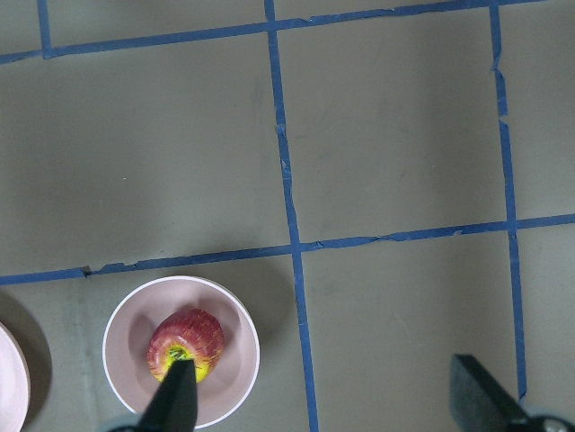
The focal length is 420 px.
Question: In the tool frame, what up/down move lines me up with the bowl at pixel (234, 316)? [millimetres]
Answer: For the arm to point straight at the bowl at pixel (234, 316), its up/down shift in the gripper frame is 78 millimetres down.

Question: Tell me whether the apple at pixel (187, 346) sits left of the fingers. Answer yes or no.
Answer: yes

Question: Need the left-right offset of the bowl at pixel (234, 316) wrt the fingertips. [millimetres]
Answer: Something like 73 millimetres left.

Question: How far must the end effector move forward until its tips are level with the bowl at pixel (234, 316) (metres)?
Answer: 0.288 metres from the fingertips.

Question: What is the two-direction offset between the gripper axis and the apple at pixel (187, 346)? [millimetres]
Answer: Move the gripper 113 millimetres left and 91 millimetres down.

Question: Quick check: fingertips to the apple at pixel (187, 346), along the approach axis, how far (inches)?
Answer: Roughly 9.4 inches ahead of the tips.

